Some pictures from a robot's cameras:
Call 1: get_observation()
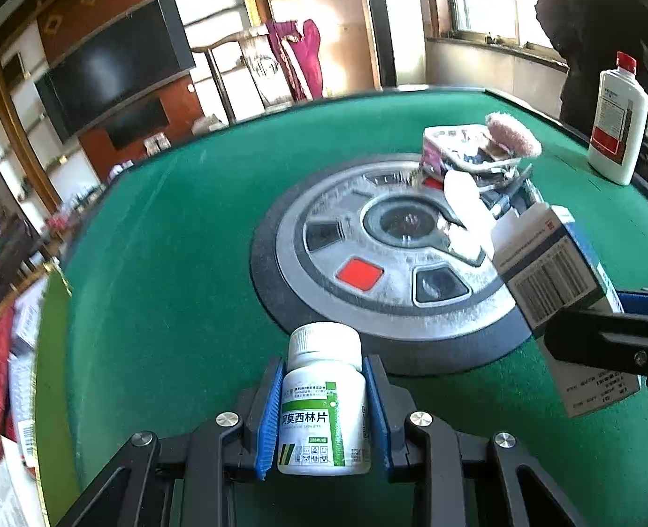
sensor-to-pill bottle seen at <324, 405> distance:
0.081 m.
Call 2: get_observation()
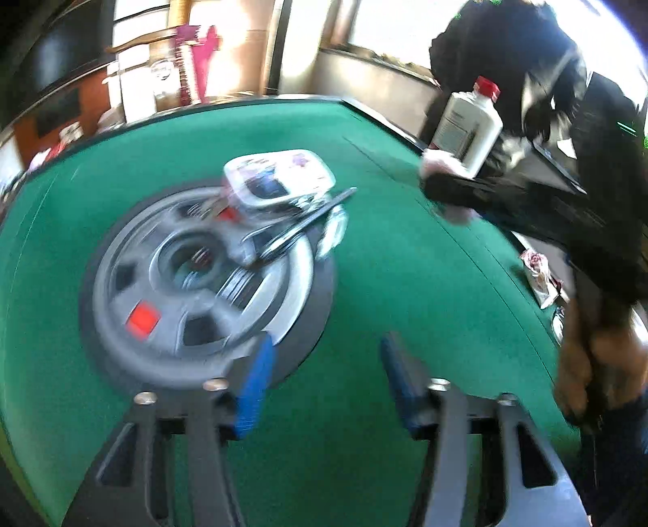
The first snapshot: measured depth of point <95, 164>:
1.717 m.
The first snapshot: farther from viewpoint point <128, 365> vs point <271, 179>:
Point <271, 179>.
